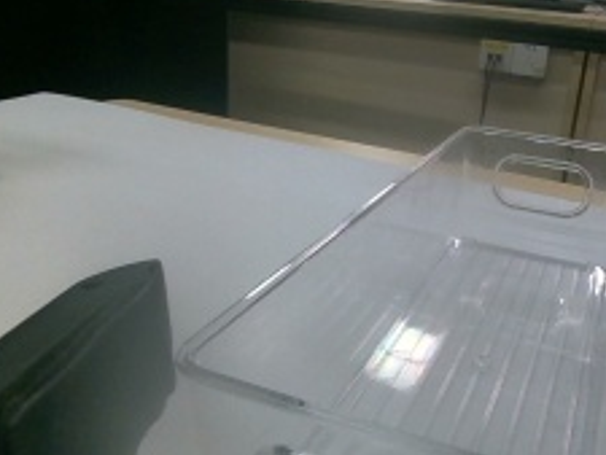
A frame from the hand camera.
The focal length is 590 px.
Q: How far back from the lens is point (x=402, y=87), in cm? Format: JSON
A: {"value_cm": 161.1}
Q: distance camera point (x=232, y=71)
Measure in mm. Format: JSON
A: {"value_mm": 1877}
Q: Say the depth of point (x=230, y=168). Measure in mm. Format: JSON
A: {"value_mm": 489}
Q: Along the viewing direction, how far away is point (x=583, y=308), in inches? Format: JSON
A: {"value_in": 11.1}
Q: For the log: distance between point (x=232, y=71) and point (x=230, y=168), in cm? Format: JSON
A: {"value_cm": 146.2}
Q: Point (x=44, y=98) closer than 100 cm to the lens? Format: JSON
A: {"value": true}
